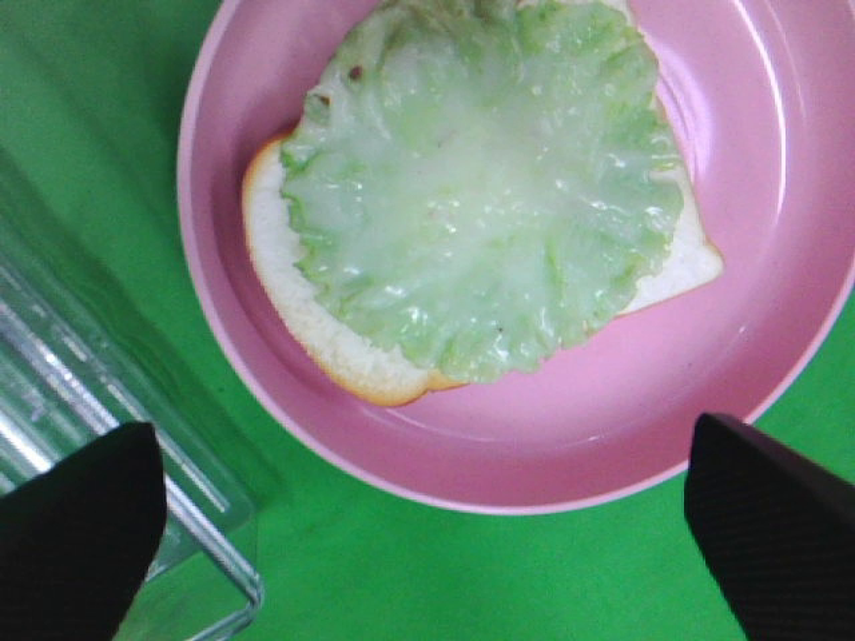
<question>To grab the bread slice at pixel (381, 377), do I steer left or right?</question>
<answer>left</answer>
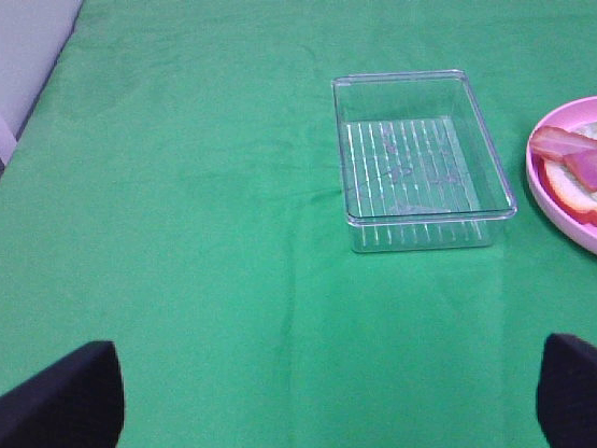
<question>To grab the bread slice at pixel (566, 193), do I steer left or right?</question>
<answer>right</answer>
